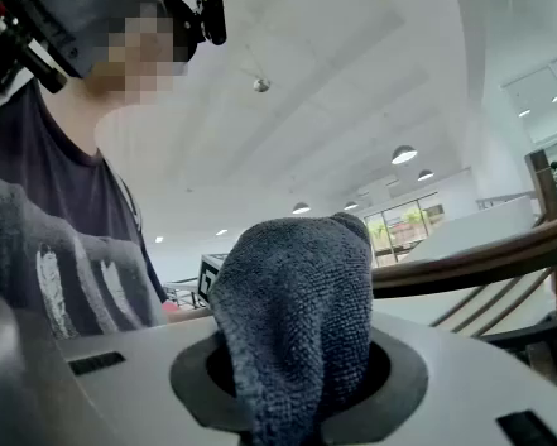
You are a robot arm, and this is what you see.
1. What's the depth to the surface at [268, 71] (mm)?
around 2325 millimeters
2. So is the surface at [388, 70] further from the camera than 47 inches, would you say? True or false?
true
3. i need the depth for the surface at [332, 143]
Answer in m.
around 4.101 meters
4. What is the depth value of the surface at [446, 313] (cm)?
around 124.2 centimeters
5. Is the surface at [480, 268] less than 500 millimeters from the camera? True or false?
true
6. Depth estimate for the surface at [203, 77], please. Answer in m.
around 2.244 meters
